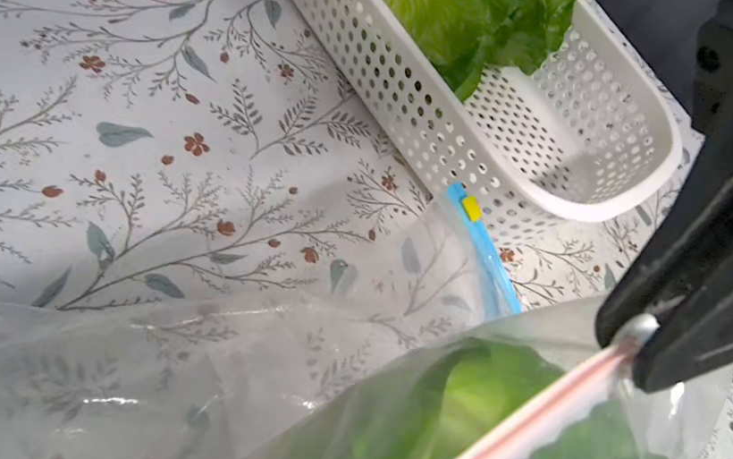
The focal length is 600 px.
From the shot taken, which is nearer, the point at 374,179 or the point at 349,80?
the point at 374,179

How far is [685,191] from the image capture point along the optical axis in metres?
0.151

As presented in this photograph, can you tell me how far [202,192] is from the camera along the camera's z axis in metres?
0.375

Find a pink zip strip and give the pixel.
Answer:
(506, 437)

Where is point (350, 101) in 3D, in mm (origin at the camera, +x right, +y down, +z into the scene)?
(-12, -93, 476)

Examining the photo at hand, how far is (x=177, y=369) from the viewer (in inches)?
12.25

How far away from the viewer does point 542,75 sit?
0.567 meters

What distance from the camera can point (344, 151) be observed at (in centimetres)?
44.6

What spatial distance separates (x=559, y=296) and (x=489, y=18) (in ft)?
0.661

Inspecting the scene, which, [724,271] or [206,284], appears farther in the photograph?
[206,284]

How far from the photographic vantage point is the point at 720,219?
0.149m

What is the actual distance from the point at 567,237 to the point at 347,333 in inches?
9.11

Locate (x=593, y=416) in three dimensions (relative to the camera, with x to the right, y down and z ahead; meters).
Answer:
(0.054, 0.042, 0.144)

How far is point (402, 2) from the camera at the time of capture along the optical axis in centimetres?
44.3

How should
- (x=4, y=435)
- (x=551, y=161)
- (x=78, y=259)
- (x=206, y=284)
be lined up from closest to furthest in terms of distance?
(x=4, y=435), (x=78, y=259), (x=206, y=284), (x=551, y=161)

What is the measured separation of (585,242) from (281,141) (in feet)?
0.887

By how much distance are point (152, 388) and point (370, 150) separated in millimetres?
233

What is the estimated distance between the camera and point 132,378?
299mm
